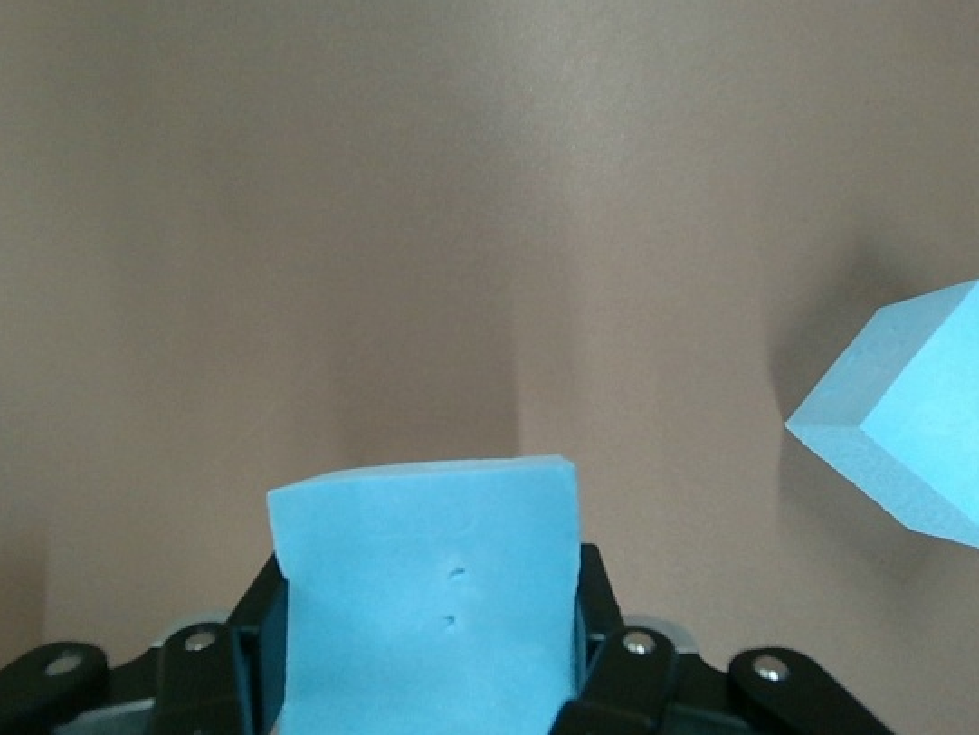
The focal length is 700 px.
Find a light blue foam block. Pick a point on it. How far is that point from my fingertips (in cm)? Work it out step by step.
Where the fingertips would meet: at (437, 602), depth ≈ 16.4 cm
Light blue foam block: at (433, 572), depth ≈ 13.5 cm
Forward = object depth - fingertip depth = 13.5 - 16.4 = -2.9 cm
Right of the fingertips ≈ 0.1 cm
Down from the fingertips ≈ -1.7 cm
Total distance = √(forward² + right² + down²) = √((-2.9)² + 0.1² + (-1.7)²) = 3.4 cm
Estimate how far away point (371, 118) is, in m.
0.29
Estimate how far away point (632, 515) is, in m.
0.26
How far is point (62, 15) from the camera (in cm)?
29.7
